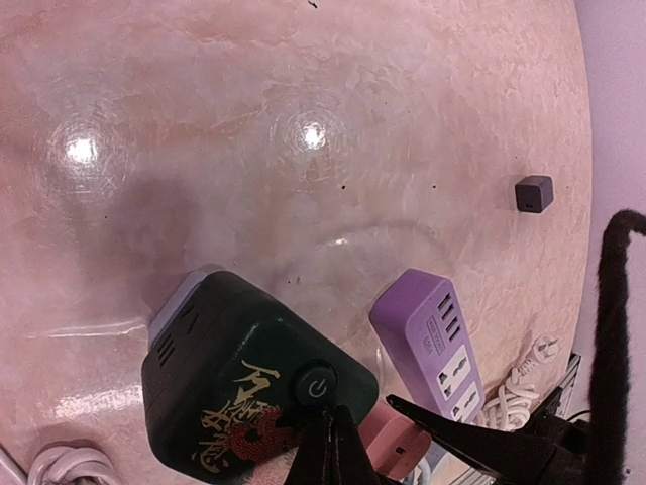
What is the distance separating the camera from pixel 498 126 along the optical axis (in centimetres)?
27.7

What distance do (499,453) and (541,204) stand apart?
246 millimetres

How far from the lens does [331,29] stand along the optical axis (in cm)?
17.7

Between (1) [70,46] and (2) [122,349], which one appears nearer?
(1) [70,46]

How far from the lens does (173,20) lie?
0.132 m

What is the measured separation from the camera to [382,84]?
0.201 metres

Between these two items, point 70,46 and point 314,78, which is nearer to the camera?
point 70,46

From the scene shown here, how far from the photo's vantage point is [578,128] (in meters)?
0.410

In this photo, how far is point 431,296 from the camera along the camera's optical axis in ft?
0.670

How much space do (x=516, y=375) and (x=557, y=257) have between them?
16.4 centimetres

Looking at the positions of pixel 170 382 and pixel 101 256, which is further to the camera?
pixel 101 256

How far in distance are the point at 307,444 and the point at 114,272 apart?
0.372ft

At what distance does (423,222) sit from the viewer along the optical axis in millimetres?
236

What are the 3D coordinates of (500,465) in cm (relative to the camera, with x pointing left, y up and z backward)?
(-7.0, -8.8, -11.1)

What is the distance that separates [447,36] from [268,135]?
17.1 cm

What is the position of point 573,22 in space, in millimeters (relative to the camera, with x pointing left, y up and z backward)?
(-405, 357, -399)

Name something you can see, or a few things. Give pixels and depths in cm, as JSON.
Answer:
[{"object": "pink plug", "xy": [400, 445], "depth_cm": 13.0}, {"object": "dark green block", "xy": [232, 374], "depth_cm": 7.8}]

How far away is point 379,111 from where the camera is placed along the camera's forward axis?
0.203 m
